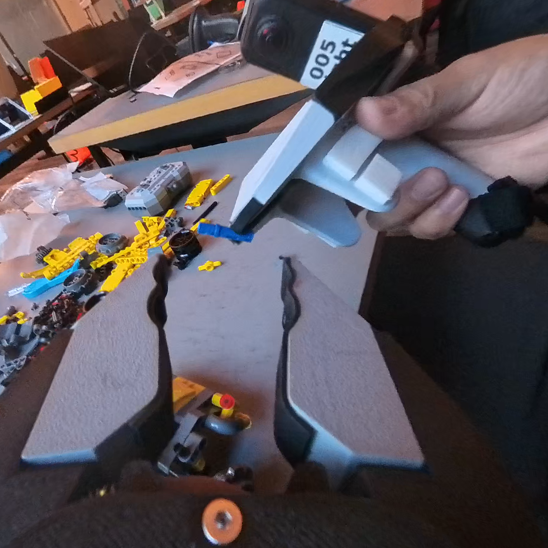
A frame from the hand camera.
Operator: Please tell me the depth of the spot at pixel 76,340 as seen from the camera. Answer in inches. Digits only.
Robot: 3.2
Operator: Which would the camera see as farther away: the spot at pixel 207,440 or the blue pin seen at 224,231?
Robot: spot at pixel 207,440
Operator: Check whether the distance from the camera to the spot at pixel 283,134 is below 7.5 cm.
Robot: no
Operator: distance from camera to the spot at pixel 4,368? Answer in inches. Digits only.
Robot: 11.2
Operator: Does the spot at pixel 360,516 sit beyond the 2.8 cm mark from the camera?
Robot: yes
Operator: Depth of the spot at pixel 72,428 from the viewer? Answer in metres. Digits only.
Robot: 0.060
